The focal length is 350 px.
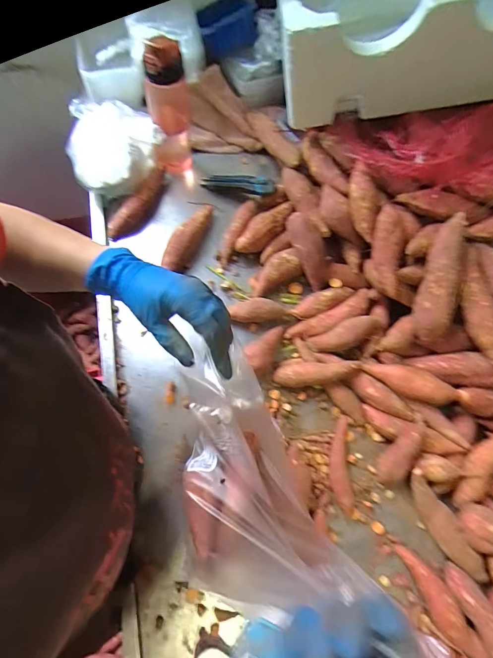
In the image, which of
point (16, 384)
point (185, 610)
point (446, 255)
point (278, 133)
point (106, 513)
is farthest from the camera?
point (278, 133)

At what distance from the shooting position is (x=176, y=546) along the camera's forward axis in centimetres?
47.2

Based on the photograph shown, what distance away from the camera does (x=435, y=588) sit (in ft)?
1.484

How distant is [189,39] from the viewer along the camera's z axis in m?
0.670

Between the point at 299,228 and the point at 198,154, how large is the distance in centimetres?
32.2

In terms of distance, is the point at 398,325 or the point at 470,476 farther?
the point at 398,325

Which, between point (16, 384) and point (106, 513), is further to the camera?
point (106, 513)

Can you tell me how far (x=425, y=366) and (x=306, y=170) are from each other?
1.296 feet

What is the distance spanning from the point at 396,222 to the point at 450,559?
1.583 feet

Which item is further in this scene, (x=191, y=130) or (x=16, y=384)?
(x=191, y=130)

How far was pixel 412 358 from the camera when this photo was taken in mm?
547

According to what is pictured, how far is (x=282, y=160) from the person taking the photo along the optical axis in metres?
0.679

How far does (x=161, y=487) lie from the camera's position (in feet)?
1.647

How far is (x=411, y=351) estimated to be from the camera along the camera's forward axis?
0.563m

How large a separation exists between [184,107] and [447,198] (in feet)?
1.555

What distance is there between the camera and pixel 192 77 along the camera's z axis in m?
0.693

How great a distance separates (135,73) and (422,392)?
76.5cm

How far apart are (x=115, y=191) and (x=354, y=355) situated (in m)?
0.510

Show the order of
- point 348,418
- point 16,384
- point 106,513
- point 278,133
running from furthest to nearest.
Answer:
point 278,133 > point 348,418 > point 106,513 > point 16,384

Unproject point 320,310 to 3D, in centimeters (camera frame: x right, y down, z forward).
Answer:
(12.6, -3.1, 59.5)

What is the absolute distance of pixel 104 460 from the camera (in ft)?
0.971

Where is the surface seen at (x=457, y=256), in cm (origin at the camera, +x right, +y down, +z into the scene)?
(29.8, -10.2, 49.3)

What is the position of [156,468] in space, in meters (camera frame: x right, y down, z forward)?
(-0.131, 0.203, 0.510)
